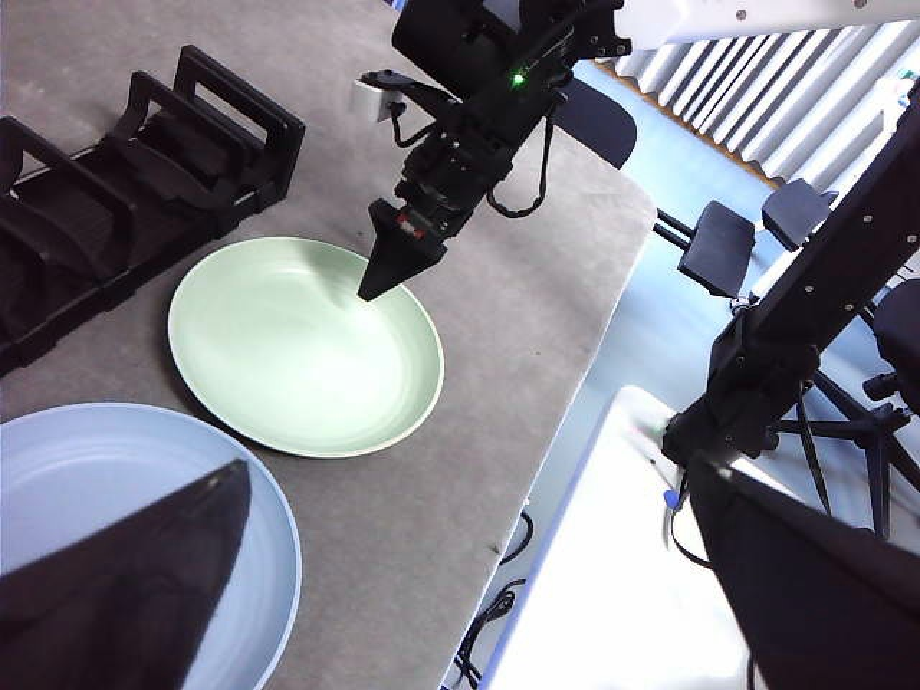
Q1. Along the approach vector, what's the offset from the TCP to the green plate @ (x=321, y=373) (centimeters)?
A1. 33.5 cm more.

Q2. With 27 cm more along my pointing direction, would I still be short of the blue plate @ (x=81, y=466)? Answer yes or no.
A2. No.

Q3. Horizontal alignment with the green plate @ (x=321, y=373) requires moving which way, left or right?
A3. Confirmed: left.

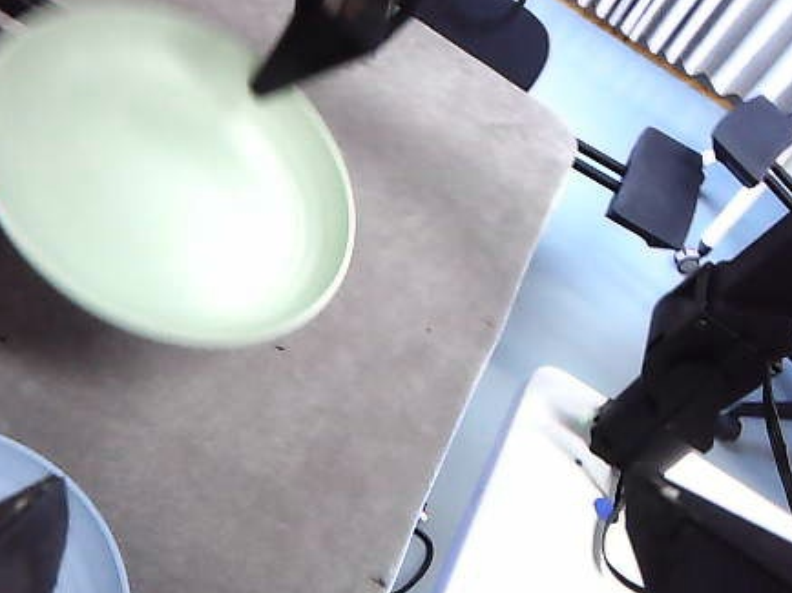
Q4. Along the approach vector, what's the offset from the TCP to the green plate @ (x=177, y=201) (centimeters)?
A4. 33.8 cm more.

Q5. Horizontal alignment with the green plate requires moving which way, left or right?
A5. Confirmed: left.

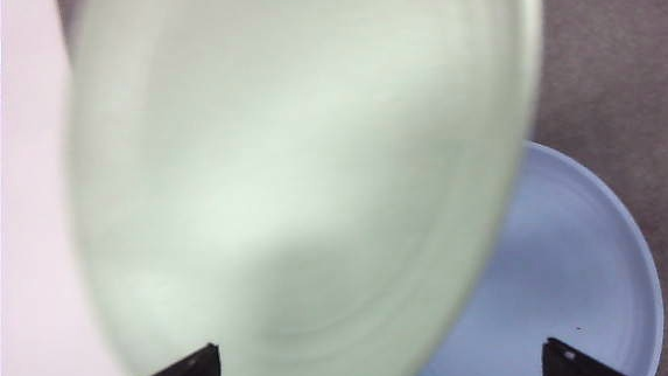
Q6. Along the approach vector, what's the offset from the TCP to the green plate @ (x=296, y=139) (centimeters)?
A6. 8.2 cm more.

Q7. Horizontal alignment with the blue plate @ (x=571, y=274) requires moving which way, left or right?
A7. Confirmed: right.

